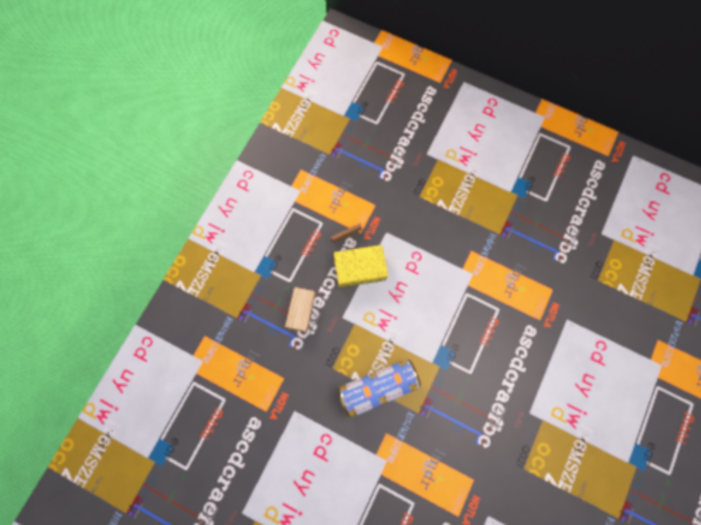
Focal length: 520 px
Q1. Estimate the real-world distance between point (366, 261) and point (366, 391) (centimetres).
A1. around 22.4 cm

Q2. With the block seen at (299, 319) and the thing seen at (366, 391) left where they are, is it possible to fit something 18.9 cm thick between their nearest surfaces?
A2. no

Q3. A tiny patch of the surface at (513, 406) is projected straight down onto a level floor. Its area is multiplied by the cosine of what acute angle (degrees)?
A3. around 0 degrees

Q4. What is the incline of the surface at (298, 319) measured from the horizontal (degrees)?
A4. around 0 degrees

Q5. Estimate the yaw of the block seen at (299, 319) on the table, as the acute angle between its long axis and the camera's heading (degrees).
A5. around 12 degrees

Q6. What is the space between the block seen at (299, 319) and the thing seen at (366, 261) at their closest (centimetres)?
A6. around 4.5 cm

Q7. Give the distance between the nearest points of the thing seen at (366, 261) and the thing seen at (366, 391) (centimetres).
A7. around 14.6 cm

